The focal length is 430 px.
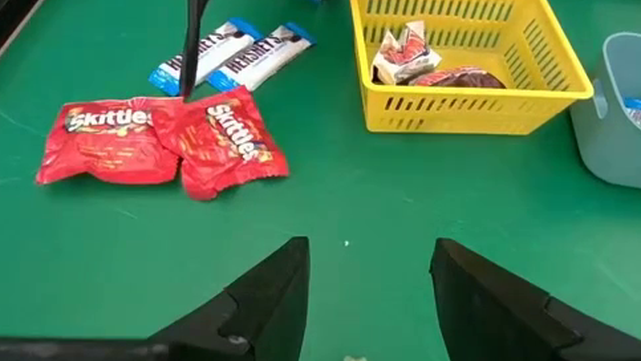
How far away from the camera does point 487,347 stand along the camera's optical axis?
7.5cm

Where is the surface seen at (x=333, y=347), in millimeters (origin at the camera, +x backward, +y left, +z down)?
(-228, -7, 89)

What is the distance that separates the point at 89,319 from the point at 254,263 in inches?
3.55

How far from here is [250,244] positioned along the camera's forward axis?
25.4 cm

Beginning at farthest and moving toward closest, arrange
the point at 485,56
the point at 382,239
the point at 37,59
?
1. the point at 485,56
2. the point at 37,59
3. the point at 382,239

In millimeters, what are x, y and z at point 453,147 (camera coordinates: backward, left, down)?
(-309, -95, -23)

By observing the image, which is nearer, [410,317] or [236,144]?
[410,317]

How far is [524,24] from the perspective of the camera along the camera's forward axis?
0.34 meters

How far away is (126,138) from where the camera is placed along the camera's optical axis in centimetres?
27.3

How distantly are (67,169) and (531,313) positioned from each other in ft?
0.86

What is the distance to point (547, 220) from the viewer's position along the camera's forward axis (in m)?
0.28

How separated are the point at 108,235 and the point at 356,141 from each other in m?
0.17

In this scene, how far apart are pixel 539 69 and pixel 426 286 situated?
187mm

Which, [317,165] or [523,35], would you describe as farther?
[523,35]

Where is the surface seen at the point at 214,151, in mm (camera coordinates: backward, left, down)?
(-273, 68, -18)

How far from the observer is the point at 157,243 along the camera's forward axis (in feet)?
0.82

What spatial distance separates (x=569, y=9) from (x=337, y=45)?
0.24 meters

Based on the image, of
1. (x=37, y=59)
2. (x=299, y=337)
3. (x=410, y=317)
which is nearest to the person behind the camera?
(x=299, y=337)

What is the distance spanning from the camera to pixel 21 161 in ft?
0.88

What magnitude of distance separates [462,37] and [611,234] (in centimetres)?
18.4

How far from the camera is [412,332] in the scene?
0.24 metres

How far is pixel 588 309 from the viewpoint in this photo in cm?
25.4

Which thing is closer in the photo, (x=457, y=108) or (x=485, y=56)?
(x=457, y=108)
